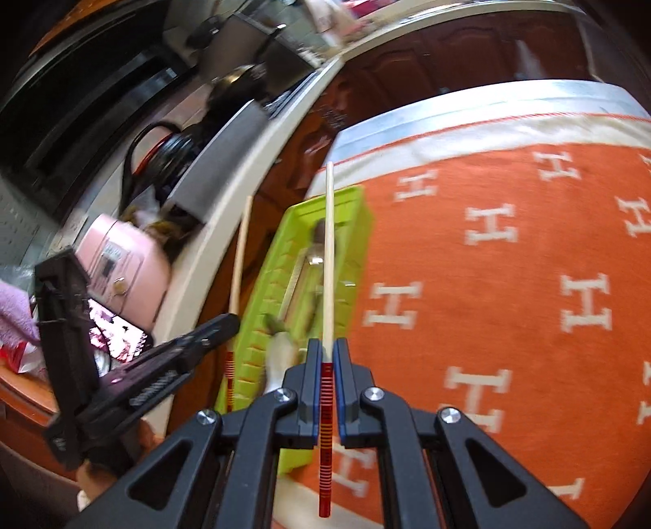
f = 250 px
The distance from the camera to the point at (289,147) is 52.1cm.
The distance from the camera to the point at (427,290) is 20.1cm.
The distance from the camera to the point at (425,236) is 22.6cm.
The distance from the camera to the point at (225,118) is 67.8cm.
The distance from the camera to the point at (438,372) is 16.3cm.
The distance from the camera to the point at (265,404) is 7.4cm.
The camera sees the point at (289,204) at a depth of 52.2cm.
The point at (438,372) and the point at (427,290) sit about 7.2cm from each other.
